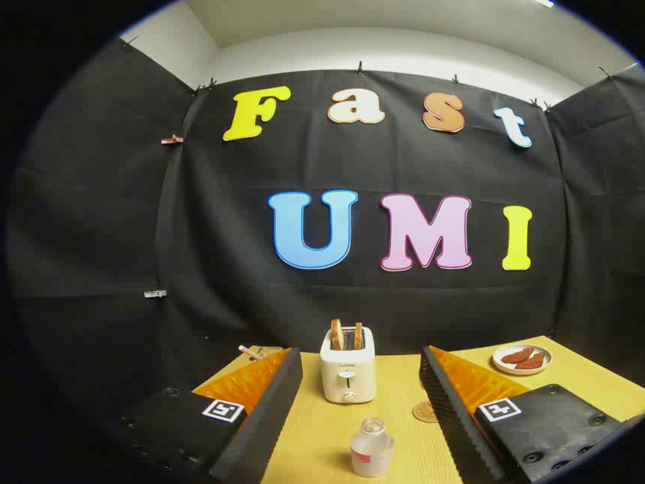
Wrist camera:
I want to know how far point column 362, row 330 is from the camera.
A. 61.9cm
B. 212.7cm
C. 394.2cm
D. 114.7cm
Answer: A
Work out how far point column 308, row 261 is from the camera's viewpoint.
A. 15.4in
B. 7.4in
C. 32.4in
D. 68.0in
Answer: C
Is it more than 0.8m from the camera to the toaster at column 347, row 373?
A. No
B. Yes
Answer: A
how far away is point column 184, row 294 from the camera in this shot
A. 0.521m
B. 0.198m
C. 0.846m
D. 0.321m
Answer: C
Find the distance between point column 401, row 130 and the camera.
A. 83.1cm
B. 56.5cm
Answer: A
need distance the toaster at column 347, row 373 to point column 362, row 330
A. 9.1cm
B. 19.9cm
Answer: B
